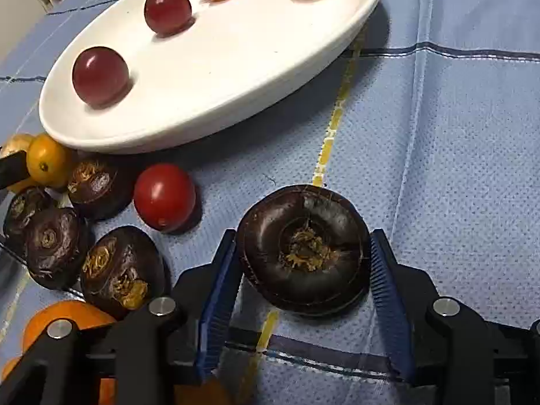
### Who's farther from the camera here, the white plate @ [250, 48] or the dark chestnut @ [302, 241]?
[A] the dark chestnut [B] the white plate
[B]

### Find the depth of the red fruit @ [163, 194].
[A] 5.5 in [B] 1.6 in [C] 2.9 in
[A]

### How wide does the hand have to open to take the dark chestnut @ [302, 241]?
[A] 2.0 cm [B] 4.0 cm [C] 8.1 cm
[B]

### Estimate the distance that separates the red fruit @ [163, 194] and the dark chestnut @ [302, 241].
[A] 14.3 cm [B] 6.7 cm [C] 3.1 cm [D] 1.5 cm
[B]

